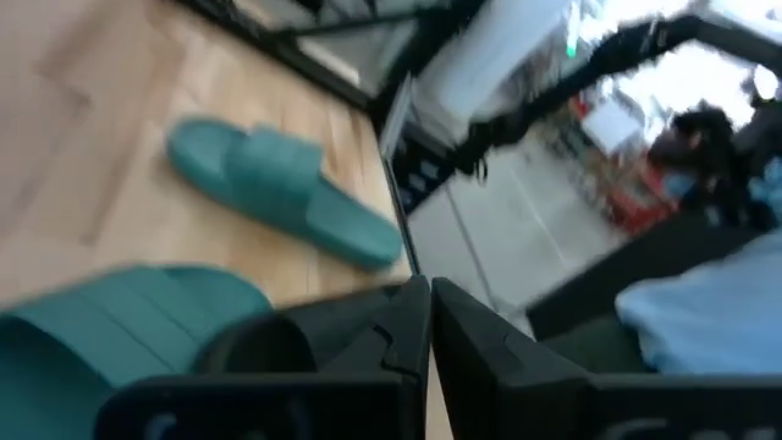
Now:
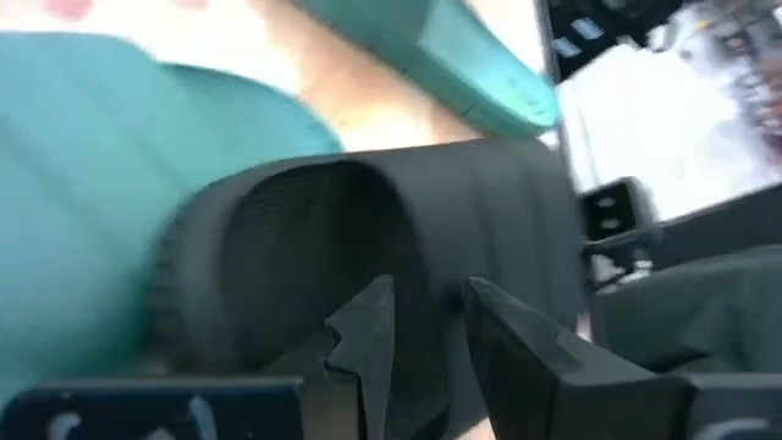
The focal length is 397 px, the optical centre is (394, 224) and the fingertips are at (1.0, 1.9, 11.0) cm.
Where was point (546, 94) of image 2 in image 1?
[393, 235]
